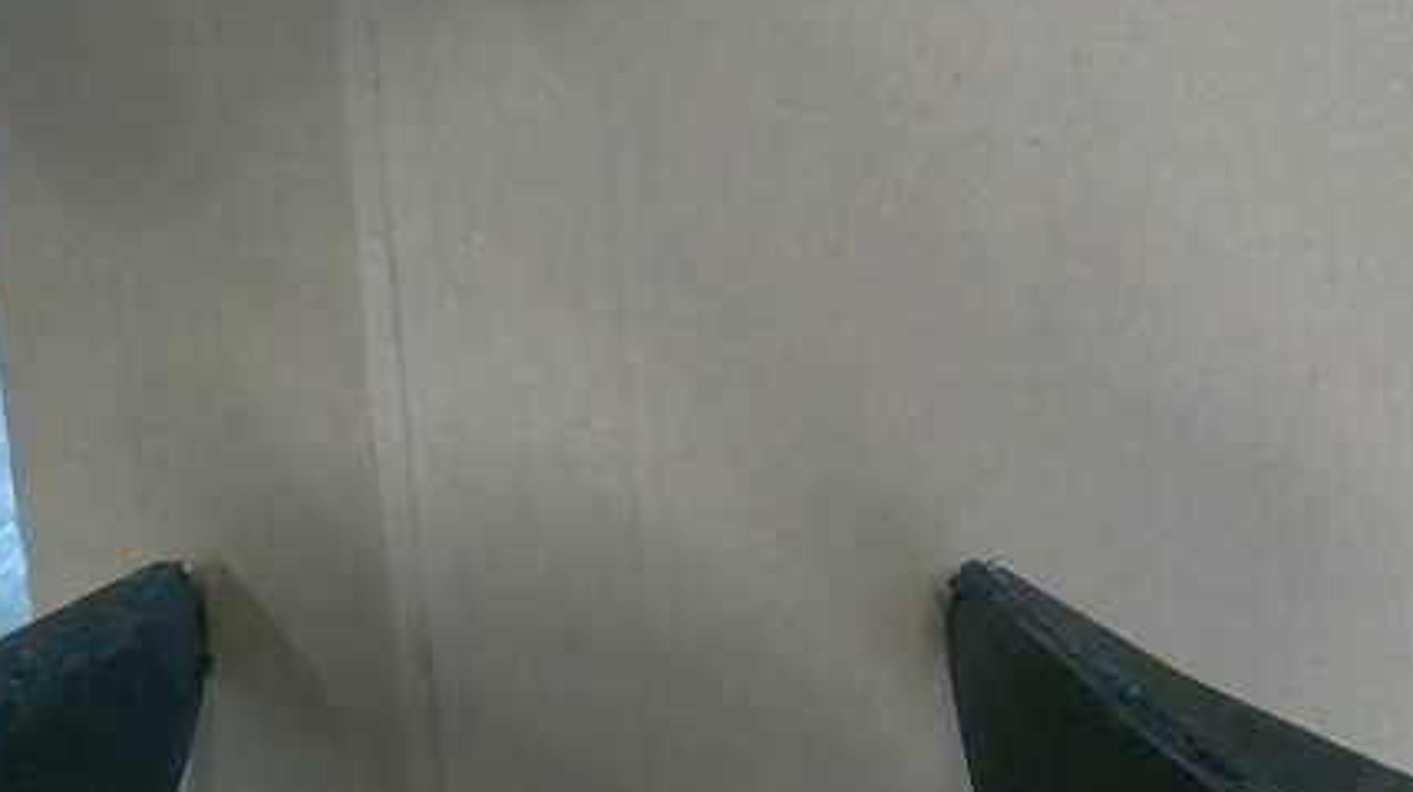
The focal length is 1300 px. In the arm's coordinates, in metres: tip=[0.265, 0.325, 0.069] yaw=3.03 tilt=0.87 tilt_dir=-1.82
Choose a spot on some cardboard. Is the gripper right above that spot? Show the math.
Cardboard: pixel (645, 160)
Spot straight below the gripper: (567, 594)
Offset right in the picture ≈ 0.008 m
Offset up in the picture ≈ 0.050 m
Picture right, in the arm's axes = (cos(yaw), sin(yaw)) = (cos(3.03), sin(3.03)) = (-0.994, 0.111)
Picture up, in the arm's axes = (-sin(yaw), cos(yaw)) = (-0.111, -0.994)
Move = offset right * picture right + offset up * picture up = 0.008 * (-0.994, 0.111) + 0.050 * (-0.111, -0.994) = (-0.014, -0.049) m
New position = tip + move = (0.265, 0.325) + (-0.014, -0.049) = (0.251, 0.276) m
Length of the move = sqrt((-0.014)^2 + (-0.049)^2) = 0.051 m
Lined up (within 0.02 m)? 0.051 >= 0.02, so no
